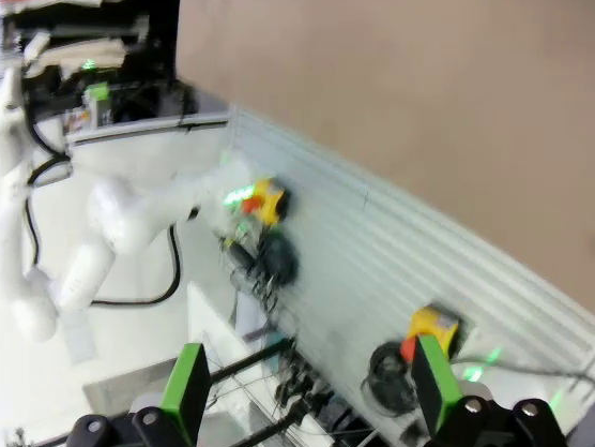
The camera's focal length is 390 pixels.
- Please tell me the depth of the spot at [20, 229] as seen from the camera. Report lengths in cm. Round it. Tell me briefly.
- The camera is 69 cm from the spot at [20, 229].
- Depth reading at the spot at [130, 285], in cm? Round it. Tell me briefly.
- It's roughly 202 cm from the lens.
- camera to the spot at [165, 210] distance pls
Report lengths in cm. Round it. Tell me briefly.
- The depth is 87 cm.
